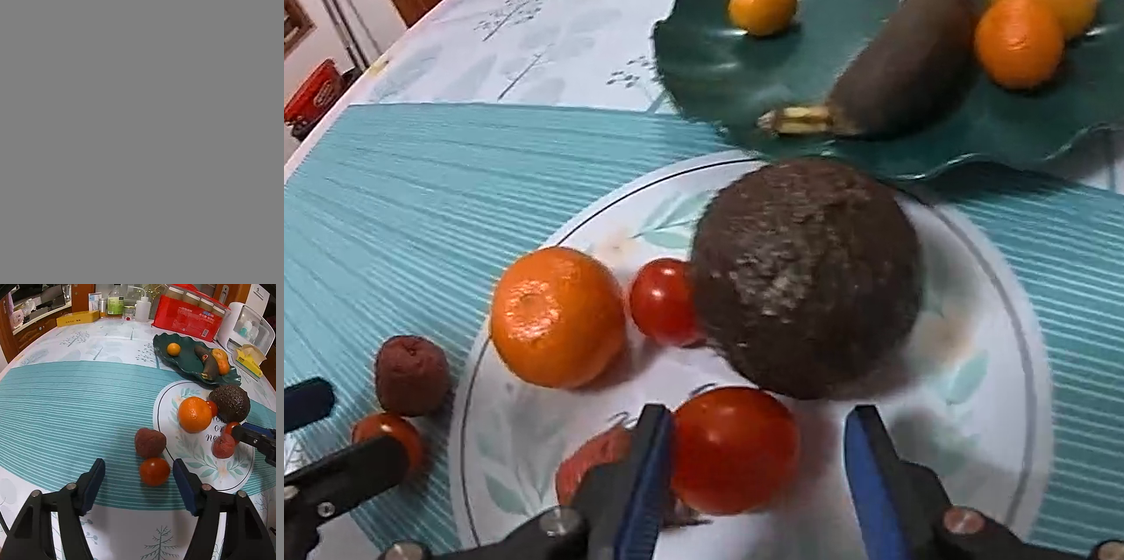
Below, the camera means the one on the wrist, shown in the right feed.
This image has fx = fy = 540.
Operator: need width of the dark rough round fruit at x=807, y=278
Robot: About 59 mm, judging by the image.
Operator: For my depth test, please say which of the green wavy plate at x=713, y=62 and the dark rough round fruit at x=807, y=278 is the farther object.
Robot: The green wavy plate is more distant.
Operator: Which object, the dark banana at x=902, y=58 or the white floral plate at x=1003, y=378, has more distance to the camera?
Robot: That would be the dark banana.
